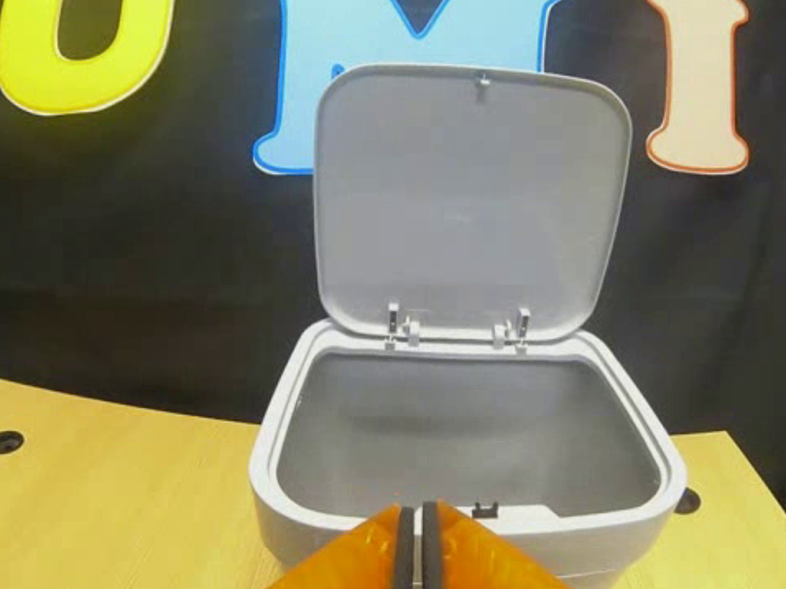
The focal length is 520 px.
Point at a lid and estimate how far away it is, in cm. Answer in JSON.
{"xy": [471, 153], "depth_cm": 28.9}
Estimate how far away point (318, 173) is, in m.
0.291
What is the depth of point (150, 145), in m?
0.516
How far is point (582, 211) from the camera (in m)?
0.312
